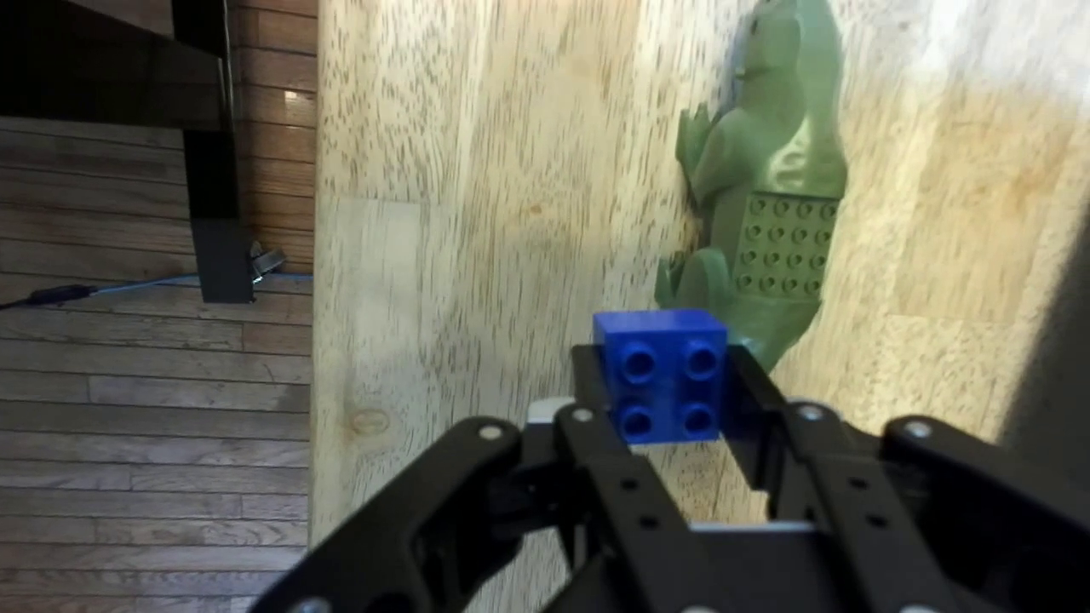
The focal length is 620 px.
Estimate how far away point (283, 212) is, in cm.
109.6
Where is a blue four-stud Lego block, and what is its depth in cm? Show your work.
Position in the image: (662, 383)
Edge pixels: (659, 309), (664, 444)
Apparent span = √((664 − 659)² + (444 − 309)²) = 135 px
True span ≈ 3.6 cm
Depth = focal length × true span / apparent span = 620 × 3.6 / 135 = 16.5 cm
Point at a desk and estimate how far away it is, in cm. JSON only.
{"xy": [512, 256], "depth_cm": 24.3}
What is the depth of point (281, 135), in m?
1.062
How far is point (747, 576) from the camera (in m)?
0.086
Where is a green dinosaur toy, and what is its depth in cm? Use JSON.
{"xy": [767, 180], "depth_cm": 19.3}
